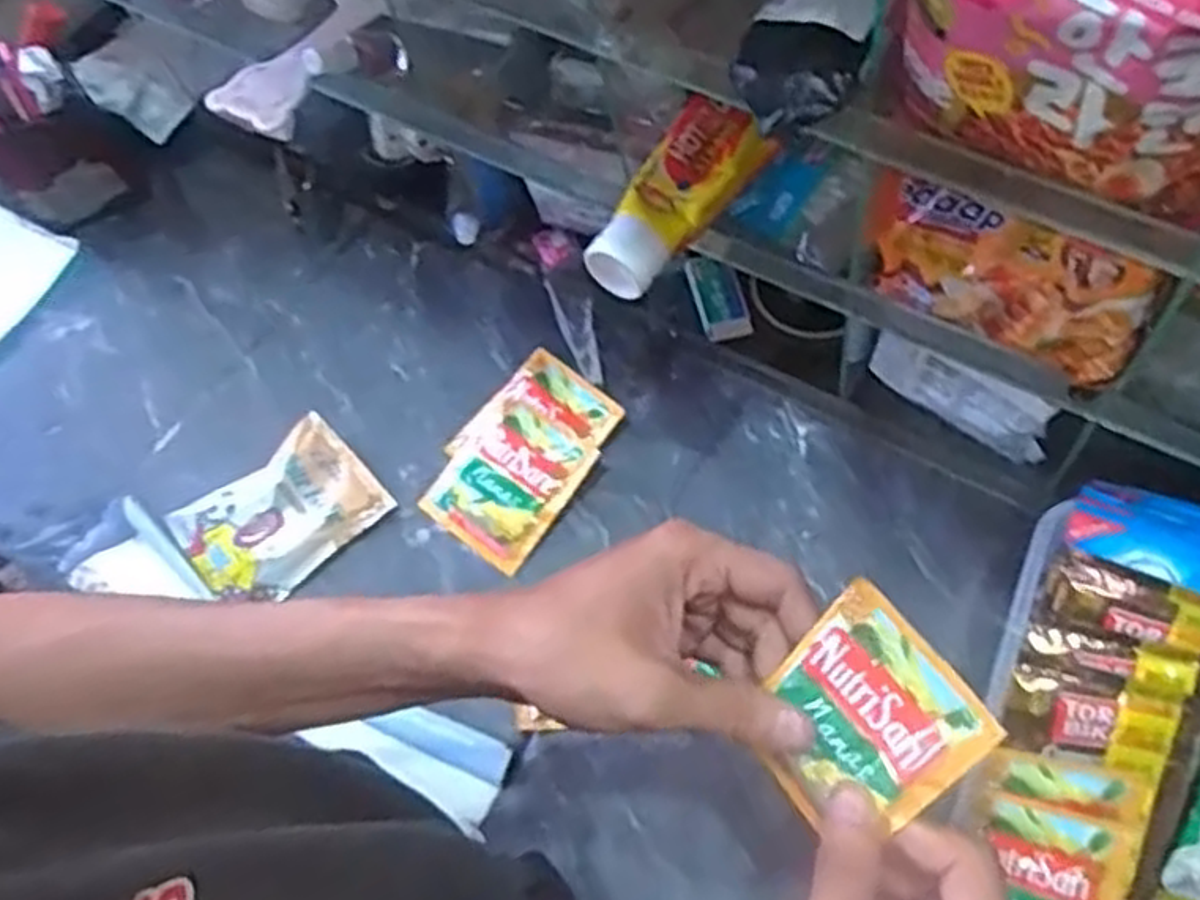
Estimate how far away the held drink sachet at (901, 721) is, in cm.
37.5
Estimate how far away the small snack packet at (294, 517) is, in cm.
58.8
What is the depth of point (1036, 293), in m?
0.441
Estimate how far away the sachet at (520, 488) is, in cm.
59.3
